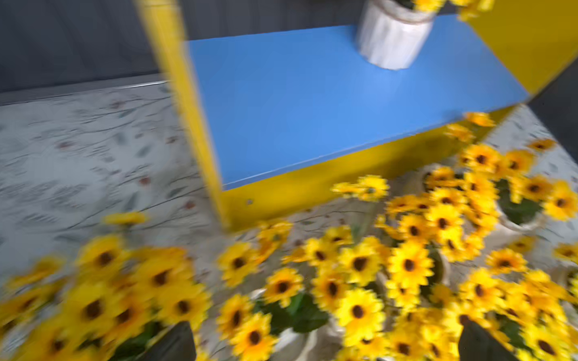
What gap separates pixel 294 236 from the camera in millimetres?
406

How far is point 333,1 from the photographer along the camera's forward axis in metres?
0.537

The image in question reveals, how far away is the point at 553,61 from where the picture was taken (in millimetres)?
348

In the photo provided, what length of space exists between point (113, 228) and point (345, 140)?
323 millimetres

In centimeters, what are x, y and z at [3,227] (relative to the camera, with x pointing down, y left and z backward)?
(5.4, 34.6, -38.6)

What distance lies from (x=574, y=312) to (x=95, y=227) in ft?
1.927

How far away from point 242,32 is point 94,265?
0.447m

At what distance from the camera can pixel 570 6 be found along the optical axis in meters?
0.319

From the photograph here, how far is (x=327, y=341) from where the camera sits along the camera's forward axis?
0.291m

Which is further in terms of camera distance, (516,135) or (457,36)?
(516,135)

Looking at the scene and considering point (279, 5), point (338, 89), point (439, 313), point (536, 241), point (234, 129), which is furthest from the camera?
point (279, 5)

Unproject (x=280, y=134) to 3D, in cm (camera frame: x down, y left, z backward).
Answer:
(-4.9, 0.7, -31.0)

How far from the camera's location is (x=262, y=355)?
0.227m

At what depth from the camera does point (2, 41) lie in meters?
0.445

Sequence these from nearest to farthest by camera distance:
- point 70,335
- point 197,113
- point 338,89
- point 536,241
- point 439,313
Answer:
point 197,113, point 70,335, point 439,313, point 338,89, point 536,241

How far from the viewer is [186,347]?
96mm

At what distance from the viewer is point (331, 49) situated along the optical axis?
387 millimetres

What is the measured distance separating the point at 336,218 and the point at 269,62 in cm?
23.3

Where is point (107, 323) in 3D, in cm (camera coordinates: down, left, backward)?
(9.2, 12.2, -20.7)

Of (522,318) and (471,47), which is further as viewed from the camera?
(471,47)

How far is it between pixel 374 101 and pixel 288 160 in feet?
0.487

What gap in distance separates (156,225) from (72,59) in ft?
1.010
